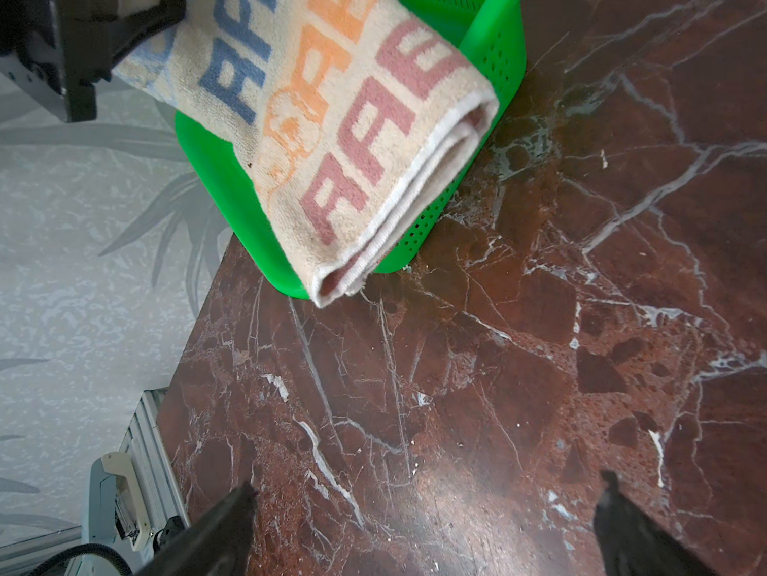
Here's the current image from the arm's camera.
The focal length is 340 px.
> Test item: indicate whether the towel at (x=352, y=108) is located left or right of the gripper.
Left, I think.
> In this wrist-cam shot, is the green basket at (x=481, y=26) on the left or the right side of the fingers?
Right, judging by the image.
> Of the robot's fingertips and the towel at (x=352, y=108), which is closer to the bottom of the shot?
The robot's fingertips are nearer the bottom of the shot than the towel at (x=352, y=108).
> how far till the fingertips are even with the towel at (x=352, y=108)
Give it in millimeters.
That'd be 152 millimeters.
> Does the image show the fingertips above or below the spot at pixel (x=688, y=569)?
In the image, the fingertips are above the spot at pixel (x=688, y=569).
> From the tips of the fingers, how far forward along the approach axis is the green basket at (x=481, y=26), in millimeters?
The green basket at (x=481, y=26): 160 millimeters.
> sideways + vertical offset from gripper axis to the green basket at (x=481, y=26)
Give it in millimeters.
Move 35 millimeters to the right and 129 millimeters up.
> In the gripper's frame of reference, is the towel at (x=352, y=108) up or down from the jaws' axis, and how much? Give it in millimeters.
For the arm to point straight at the towel at (x=352, y=108), its up/down shift in the gripper frame is 94 millimeters up.
